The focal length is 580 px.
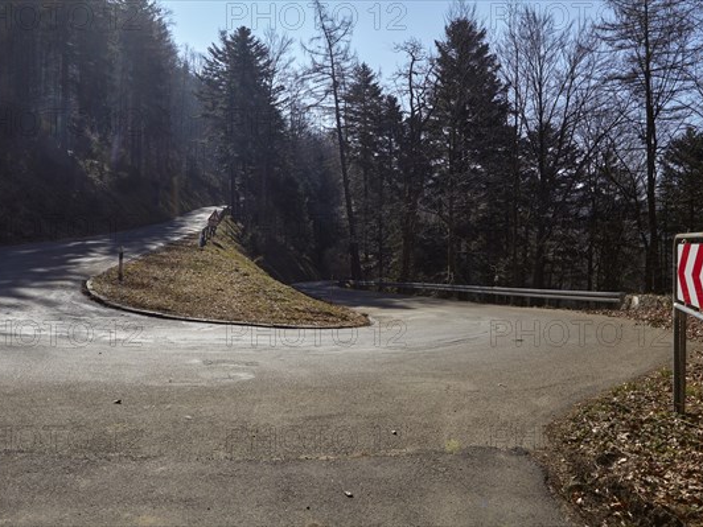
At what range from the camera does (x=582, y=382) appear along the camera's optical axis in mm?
8352

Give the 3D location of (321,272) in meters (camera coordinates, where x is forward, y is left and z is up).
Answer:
(66.96, 3.45, -1.08)

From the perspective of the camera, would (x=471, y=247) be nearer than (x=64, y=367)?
No

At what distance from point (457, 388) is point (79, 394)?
4967 millimetres

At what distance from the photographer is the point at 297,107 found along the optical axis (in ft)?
164

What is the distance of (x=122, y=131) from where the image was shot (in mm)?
61139

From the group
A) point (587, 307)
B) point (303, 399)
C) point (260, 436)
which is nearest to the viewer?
point (260, 436)

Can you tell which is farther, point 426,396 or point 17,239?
point 17,239

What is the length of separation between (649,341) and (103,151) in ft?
195

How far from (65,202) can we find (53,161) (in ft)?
17.6

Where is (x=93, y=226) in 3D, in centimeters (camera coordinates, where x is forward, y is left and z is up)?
(4044, 1807, 259)

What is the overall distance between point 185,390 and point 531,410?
4.47m

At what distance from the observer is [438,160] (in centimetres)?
3447

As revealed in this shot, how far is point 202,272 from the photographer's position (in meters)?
22.1

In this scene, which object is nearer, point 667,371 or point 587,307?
point 667,371

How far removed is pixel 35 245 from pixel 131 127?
33498 millimetres

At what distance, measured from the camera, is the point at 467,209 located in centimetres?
3242

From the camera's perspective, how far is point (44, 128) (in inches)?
1804

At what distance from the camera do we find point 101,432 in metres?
5.94

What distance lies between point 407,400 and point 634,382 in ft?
10.9

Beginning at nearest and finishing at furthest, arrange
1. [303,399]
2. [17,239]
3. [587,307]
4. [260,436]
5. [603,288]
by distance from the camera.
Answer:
[260,436] → [303,399] → [587,307] → [17,239] → [603,288]

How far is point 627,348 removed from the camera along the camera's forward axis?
436 inches

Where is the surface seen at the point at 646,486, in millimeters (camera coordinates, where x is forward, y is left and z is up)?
(4640, -2387, -1805)
